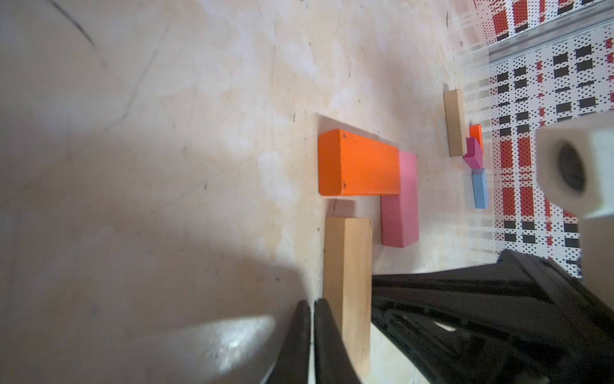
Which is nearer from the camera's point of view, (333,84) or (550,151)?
(550,151)

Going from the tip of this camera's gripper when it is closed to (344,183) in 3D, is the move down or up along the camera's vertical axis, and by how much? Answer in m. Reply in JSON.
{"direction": "up", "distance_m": 0.053}

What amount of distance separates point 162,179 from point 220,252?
29 millimetres

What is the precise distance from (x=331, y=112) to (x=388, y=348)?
6.12 inches

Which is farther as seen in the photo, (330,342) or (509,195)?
(509,195)

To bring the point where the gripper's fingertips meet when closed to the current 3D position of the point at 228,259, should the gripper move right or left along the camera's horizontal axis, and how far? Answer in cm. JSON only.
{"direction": "left", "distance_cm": 2.9}

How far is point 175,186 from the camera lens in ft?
0.216

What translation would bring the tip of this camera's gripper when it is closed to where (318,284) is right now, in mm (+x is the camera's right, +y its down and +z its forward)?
(4, -7, 12)

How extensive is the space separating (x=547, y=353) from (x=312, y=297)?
0.089 m

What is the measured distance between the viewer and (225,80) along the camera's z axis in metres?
0.077

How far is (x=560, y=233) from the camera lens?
0.493 meters

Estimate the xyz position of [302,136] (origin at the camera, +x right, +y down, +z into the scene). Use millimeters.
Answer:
(-3, -24, 102)

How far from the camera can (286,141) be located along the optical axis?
0.095m

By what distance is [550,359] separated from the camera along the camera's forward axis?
0.254ft

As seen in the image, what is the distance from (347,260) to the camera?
102 mm

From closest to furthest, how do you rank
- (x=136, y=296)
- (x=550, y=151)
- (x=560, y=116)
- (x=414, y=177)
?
(x=136, y=296)
(x=550, y=151)
(x=414, y=177)
(x=560, y=116)

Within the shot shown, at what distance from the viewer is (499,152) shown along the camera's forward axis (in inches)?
22.74

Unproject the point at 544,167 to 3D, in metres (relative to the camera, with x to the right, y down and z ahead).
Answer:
(0.098, -0.009, 0.090)

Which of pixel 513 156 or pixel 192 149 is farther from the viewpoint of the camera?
pixel 513 156

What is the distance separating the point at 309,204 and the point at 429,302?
2.84 inches

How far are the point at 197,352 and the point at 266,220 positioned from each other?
4.5 centimetres

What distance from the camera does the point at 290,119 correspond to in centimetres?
9.7

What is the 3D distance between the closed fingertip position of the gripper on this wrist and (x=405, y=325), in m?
0.058

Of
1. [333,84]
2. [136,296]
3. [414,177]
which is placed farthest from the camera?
[414,177]

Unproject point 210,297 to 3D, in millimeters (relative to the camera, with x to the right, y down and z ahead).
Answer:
(-33, 34, 72)

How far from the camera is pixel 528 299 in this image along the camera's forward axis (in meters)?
0.094

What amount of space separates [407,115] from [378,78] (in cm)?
5.1
